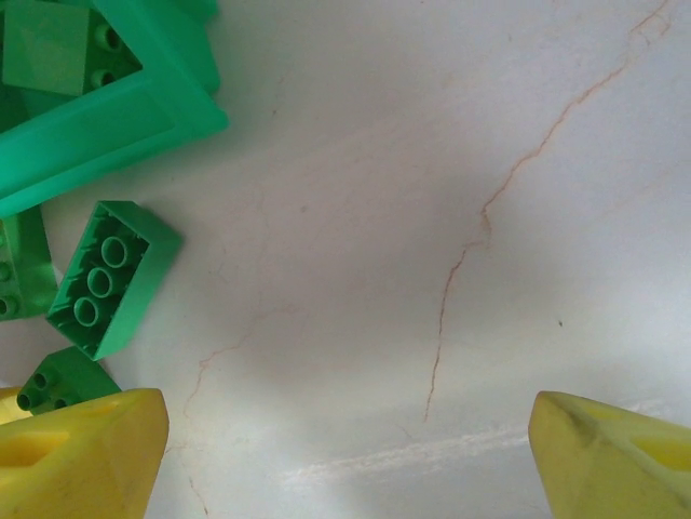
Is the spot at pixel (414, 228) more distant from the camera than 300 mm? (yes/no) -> no
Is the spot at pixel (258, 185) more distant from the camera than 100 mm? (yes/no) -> yes
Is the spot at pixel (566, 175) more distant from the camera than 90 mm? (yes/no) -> yes
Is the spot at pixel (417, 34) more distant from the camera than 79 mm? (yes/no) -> yes
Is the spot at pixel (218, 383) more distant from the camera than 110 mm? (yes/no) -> yes
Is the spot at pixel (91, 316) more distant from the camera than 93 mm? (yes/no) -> yes
